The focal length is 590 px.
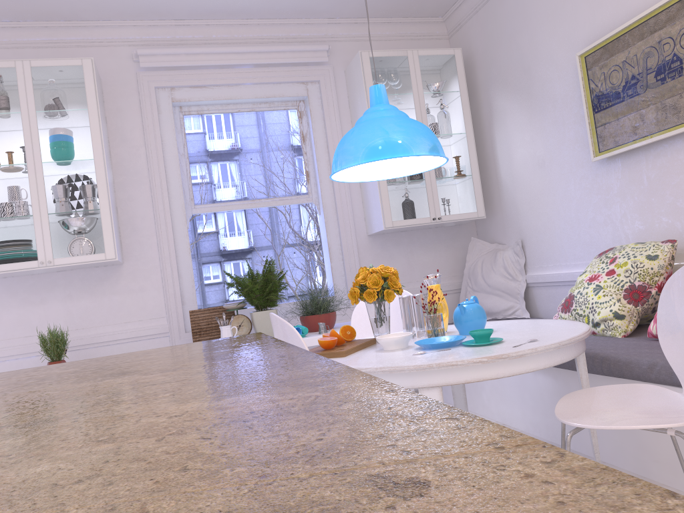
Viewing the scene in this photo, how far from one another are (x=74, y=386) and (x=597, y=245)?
3331 millimetres

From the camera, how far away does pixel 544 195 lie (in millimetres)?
3936

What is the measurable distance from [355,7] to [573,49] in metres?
1.70

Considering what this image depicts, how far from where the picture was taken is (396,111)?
107 inches

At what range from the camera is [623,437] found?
2.41 m

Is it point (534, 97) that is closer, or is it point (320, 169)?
point (534, 97)

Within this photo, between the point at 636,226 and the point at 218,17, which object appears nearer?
the point at 636,226

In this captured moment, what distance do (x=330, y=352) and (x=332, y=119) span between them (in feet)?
8.83

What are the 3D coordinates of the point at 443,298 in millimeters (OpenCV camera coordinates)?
(418, 172, 2447)

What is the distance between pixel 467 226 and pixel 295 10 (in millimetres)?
2130

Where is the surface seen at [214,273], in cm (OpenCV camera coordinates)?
(-162, 22, 755)

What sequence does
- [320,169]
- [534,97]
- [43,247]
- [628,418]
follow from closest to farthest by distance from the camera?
[628,418]
[43,247]
[534,97]
[320,169]

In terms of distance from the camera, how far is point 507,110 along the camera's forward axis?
423 cm

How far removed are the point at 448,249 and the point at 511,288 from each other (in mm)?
698

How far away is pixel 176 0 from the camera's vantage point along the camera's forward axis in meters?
3.98

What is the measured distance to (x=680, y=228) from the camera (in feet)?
9.58

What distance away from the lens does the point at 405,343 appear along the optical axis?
2.31 metres

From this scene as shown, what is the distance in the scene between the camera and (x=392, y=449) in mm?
301

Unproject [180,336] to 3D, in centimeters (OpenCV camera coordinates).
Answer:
(-114, 56, 418)

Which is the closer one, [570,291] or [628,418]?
[628,418]

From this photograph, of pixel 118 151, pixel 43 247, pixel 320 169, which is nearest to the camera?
pixel 43 247

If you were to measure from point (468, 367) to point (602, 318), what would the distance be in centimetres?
125

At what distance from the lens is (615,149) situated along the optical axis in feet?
10.5
